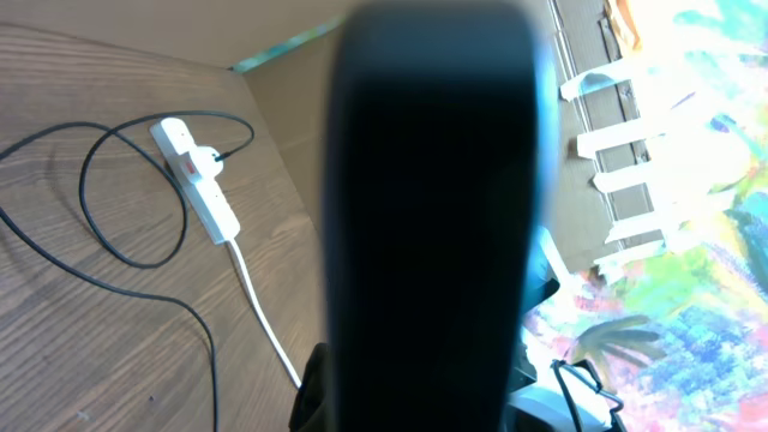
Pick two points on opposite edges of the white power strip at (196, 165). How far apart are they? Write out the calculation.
Real size ≈ 20.9 cm
Edge pixels: (170, 118), (235, 235)
Size in pixels = √((235 - 170)² + (235 - 118)²) = 134 px
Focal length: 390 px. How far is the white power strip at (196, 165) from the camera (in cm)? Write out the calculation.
Distance from the camera = focal length × real size / size in pixels = 390 × 20.9 / 134 = 60.8 cm
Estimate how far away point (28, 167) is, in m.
0.389
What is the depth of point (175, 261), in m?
0.533
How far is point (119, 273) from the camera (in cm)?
44.3
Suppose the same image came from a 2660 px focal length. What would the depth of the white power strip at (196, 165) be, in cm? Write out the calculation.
Distance from the camera = focal length × real size / size in pixels = 2660 × 20.9 / 134 = 414.9 cm
